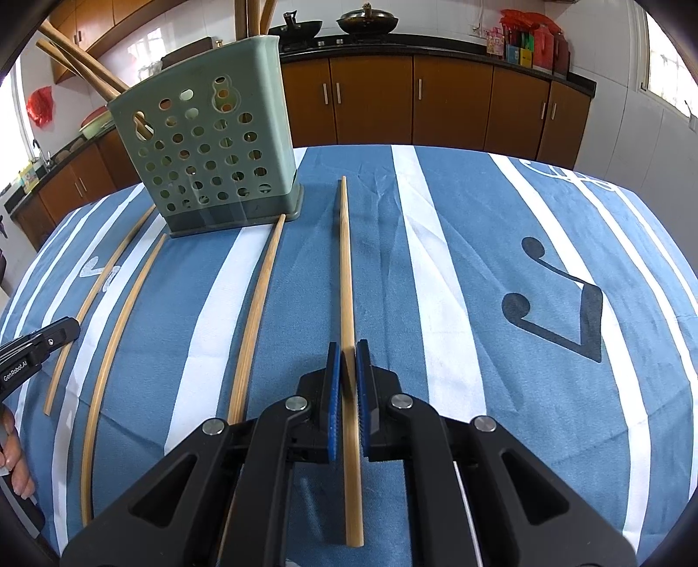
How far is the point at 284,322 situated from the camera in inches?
5.78

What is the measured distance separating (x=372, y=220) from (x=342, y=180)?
0.066 m

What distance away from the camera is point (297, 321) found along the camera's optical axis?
147 millimetres

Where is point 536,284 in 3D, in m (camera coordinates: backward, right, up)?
(-0.151, 0.128, -0.001)

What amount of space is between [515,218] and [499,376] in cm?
15.2

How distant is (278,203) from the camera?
0.198 m

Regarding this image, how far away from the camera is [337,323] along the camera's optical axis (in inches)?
5.68

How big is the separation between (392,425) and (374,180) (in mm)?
221

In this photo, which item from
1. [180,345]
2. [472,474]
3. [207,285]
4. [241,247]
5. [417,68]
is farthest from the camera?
[417,68]

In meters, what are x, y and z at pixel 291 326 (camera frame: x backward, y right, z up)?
(-0.145, -0.031, -0.024)

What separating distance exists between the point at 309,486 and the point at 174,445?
7.4 centimetres

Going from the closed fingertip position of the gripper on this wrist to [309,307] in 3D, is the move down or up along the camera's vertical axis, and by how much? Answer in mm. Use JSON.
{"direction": "up", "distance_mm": 23}

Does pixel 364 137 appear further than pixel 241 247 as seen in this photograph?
Yes

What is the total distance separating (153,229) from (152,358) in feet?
0.535

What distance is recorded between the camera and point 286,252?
18.4cm

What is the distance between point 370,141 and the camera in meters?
1.226

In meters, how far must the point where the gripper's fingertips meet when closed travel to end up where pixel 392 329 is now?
0.027

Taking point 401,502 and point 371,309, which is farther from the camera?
point 371,309

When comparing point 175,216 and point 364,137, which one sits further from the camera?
point 364,137

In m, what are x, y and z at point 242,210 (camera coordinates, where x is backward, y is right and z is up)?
(-0.199, -0.085, 0.058)

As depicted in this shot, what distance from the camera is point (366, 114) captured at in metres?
1.108

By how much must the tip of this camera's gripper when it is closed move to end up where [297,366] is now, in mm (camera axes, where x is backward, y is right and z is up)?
(0, -27, -5)

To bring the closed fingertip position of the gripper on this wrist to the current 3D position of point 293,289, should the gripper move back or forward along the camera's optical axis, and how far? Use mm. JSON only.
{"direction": "forward", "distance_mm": 32}

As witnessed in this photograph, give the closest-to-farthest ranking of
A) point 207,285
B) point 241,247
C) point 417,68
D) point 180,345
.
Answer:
point 180,345 < point 207,285 < point 241,247 < point 417,68

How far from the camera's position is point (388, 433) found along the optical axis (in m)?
0.067

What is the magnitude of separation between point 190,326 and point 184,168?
11.8 centimetres

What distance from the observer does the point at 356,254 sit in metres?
0.177
